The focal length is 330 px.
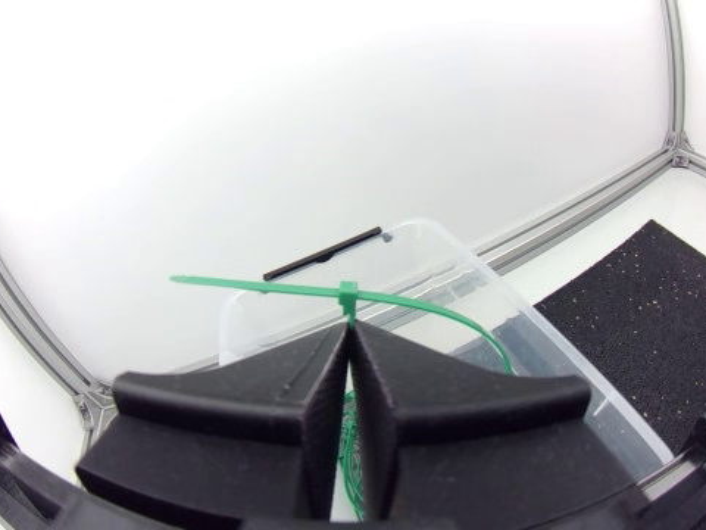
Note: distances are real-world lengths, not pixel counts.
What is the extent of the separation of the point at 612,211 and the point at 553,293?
0.273m

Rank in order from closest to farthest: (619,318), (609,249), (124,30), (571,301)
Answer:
(124,30) → (619,318) → (571,301) → (609,249)

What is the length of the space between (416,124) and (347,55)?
0.112 metres

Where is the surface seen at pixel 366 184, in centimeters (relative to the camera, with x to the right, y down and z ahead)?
(1.6, -9.1, 37.1)

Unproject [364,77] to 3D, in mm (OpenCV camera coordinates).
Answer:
(12, -192, 305)

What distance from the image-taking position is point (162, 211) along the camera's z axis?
0.315m

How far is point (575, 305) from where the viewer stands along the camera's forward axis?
35.5 cm

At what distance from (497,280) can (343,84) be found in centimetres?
24.2

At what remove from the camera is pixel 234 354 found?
21.8 centimetres

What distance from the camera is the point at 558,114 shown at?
1.289 feet

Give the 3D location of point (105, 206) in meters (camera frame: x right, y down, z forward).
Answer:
(-0.273, -0.059, 0.290)

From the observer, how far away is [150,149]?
0.278 meters

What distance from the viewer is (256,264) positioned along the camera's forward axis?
1.256 feet

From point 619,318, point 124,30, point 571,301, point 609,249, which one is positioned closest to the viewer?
point 124,30

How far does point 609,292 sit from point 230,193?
1.587ft

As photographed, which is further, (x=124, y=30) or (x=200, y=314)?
(x=200, y=314)

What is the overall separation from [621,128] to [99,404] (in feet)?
3.375

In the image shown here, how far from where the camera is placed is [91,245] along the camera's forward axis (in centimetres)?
30.4

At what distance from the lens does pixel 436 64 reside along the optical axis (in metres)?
0.315

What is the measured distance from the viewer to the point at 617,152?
0.474m

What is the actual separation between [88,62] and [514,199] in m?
0.569

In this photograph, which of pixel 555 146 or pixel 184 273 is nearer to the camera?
pixel 184 273
